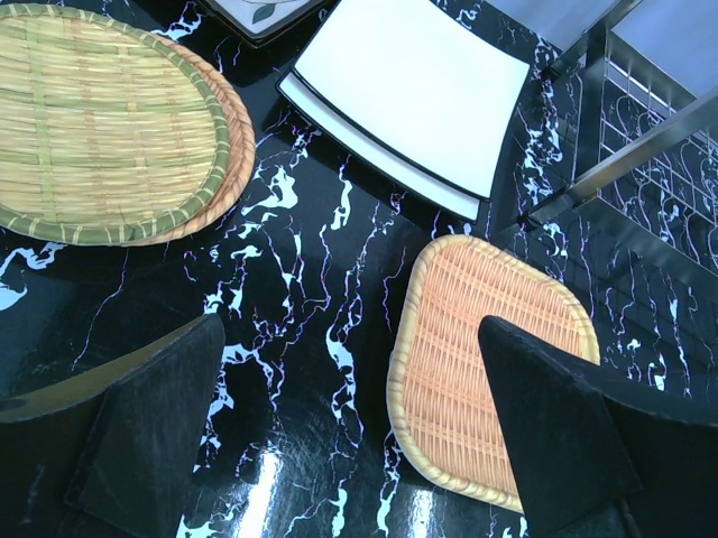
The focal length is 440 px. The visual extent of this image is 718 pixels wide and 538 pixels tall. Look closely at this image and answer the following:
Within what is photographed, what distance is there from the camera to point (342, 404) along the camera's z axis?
12.62 inches

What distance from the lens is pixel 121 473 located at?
8.3 centimetres

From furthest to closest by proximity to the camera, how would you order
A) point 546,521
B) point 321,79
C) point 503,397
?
point 321,79 > point 503,397 > point 546,521

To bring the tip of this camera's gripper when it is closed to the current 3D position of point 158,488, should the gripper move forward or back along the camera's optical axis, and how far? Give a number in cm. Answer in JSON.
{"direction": "back", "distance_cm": 5.0}

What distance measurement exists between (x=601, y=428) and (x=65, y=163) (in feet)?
1.044

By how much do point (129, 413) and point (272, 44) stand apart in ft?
1.336

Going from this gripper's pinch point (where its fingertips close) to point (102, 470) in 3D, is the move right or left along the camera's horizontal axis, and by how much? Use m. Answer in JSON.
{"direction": "left", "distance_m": 0.044}

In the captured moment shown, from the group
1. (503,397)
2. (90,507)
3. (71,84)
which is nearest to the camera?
(90,507)

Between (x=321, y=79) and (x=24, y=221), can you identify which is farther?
(x=321, y=79)

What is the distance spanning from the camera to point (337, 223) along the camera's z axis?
0.371 metres

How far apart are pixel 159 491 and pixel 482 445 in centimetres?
27.1

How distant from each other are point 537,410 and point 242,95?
0.360m

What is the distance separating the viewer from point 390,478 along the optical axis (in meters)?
0.316

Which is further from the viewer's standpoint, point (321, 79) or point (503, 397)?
point (321, 79)

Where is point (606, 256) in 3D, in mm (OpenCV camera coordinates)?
(286, -20, 505)

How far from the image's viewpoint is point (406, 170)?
0.394 m

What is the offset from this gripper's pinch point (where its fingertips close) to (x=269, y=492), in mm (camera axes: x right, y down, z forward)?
(-57, 123, 132)

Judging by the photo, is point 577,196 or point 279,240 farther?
point 577,196

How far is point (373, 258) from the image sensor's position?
37.4cm

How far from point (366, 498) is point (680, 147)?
69.6cm

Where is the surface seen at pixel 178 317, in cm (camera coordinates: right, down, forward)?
(-12.3, 3.0, 29.5)

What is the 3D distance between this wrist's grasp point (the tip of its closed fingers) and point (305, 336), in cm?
18.4

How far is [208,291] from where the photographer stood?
309mm

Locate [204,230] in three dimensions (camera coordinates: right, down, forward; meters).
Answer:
(-0.115, -0.032, 0.323)

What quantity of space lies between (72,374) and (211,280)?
0.101m

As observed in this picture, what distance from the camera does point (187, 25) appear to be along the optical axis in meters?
0.378

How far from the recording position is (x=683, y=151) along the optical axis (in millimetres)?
659
